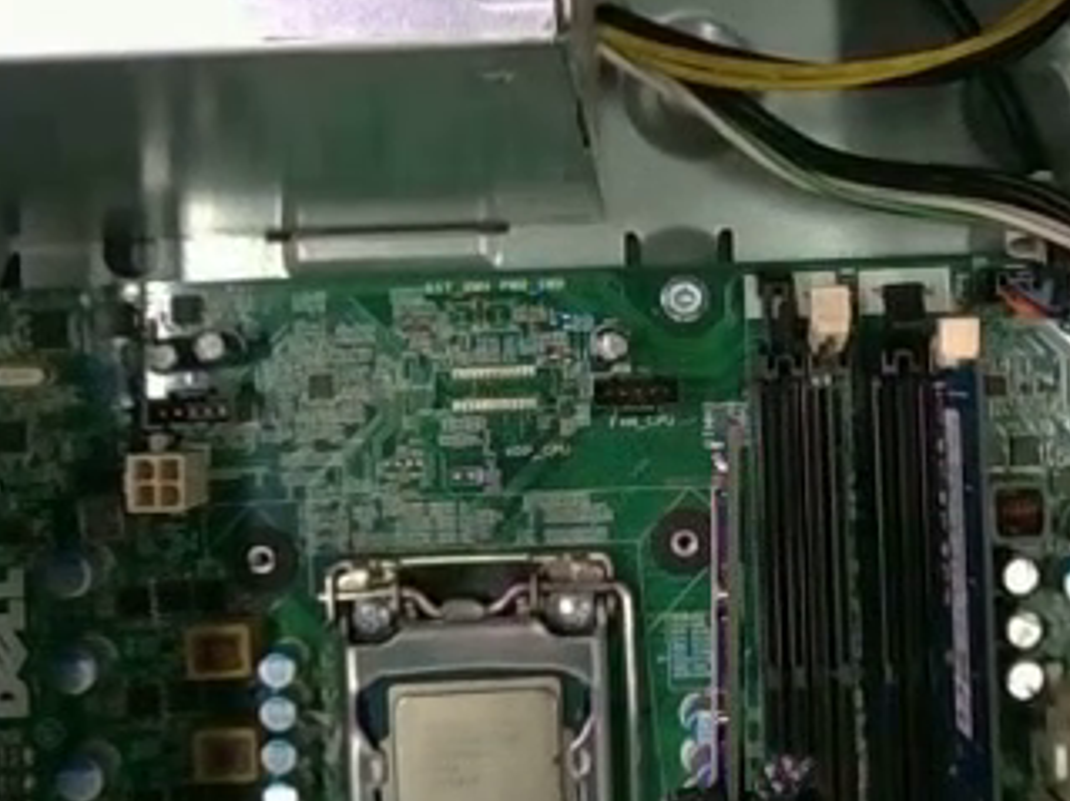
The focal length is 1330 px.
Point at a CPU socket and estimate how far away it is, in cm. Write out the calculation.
Position in the image: (474, 655)
Opposite edges: (348, 754), (616, 734)
Size in pixels = sqrt((616 - 348)^2 + (754 - 734)^2) = 269 px
Real size: about 4.6 cm
Depth = focal length * real size / size in pixels = 1330 * 4.6 / 269 = 22.7 cm
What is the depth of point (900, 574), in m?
0.232
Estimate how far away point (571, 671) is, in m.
0.232
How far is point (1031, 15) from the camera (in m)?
0.206
